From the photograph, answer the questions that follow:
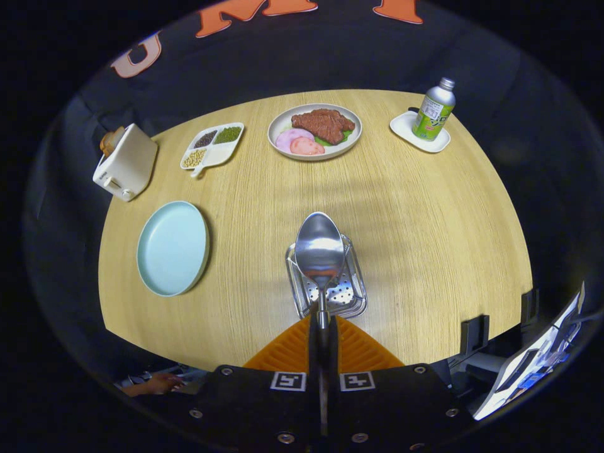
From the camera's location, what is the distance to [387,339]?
0.255 meters

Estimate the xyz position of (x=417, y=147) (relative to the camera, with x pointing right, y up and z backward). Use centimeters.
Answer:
(24.8, 20.5, -37.2)

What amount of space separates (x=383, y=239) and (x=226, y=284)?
0.917 ft

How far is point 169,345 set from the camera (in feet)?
0.967

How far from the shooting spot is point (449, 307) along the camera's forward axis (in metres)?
0.252

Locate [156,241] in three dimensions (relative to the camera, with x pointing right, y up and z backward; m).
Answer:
(-0.325, -0.032, -0.373)

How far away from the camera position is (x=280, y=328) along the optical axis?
0.946 feet

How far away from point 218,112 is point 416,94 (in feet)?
2.203

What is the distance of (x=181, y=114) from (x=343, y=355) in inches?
37.95

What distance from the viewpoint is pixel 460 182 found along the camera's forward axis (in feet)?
1.070

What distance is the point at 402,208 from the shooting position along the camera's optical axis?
0.326 meters

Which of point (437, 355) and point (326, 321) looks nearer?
point (326, 321)

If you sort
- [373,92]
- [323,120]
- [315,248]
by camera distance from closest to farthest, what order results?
[315,248], [323,120], [373,92]

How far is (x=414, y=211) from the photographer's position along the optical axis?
32.1 centimetres

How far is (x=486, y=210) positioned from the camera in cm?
29.5

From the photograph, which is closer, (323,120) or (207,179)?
(323,120)

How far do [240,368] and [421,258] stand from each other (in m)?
0.317

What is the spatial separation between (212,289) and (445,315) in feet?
1.325

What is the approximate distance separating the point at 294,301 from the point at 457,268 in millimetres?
284

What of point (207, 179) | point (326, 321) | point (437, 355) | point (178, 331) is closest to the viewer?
point (326, 321)

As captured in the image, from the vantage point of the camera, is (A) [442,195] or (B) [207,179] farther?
(B) [207,179]

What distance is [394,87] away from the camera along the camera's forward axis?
50.8cm

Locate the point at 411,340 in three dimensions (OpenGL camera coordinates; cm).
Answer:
(16.8, -20.7, -24.6)
